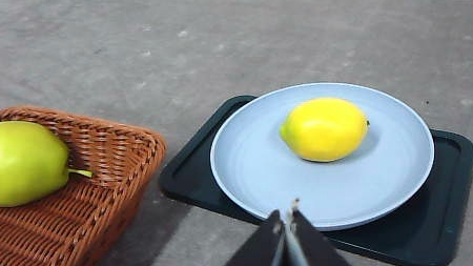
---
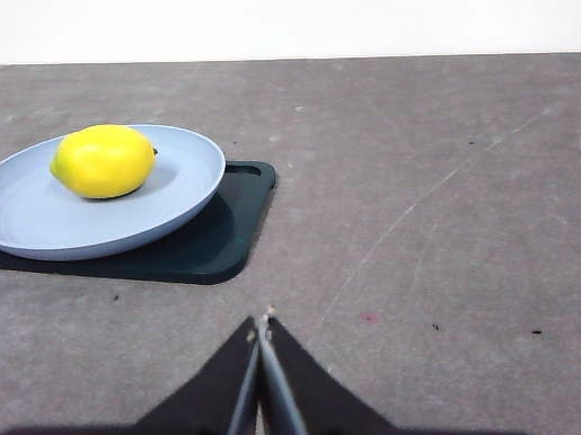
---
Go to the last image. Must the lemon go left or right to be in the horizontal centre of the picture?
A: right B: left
A: right

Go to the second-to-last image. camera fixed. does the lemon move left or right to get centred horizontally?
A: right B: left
B: left

